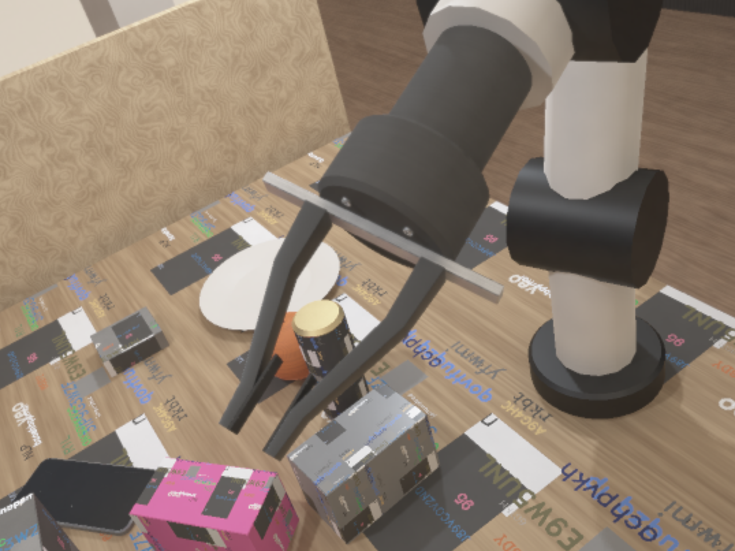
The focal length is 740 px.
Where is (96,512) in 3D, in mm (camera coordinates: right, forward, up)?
(-277, 751, -241)

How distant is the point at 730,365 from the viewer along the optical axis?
72.8cm

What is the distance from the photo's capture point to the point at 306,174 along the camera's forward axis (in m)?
1.240

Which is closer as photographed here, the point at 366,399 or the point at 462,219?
the point at 462,219

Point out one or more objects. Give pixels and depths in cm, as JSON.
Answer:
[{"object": "can", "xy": [327, 347], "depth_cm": 71.1}, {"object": "plate", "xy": [247, 280], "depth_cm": 102.3}, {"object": "box", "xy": [217, 517], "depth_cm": 63.0}]

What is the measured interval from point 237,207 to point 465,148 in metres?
0.892

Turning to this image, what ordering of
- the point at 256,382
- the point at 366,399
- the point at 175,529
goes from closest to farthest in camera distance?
the point at 256,382 → the point at 175,529 → the point at 366,399

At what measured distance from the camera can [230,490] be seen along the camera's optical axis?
65.0cm

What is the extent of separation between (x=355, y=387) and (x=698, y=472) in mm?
325

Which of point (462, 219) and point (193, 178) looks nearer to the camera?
point (462, 219)

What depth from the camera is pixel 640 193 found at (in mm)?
581

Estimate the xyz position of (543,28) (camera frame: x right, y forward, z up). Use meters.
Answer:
(0.087, 0.362, 0.122)

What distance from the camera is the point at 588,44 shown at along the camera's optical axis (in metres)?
0.380

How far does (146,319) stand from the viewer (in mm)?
964

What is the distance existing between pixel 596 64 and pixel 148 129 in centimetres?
79.8

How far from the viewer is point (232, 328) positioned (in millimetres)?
929

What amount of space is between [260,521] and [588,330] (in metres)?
0.338

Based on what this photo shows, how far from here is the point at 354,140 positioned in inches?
13.83
